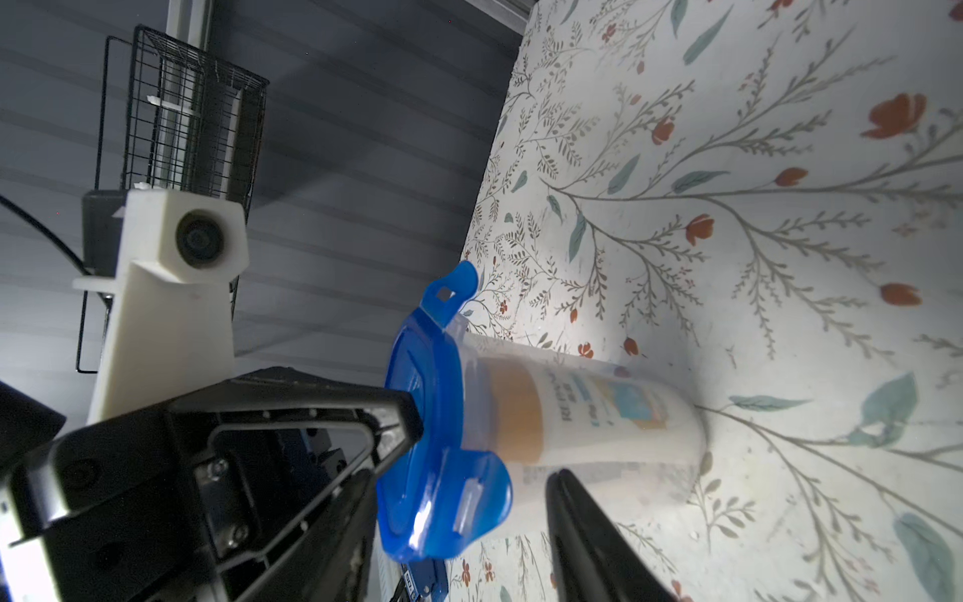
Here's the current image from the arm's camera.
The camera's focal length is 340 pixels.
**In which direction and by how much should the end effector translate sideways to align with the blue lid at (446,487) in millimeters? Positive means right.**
-6

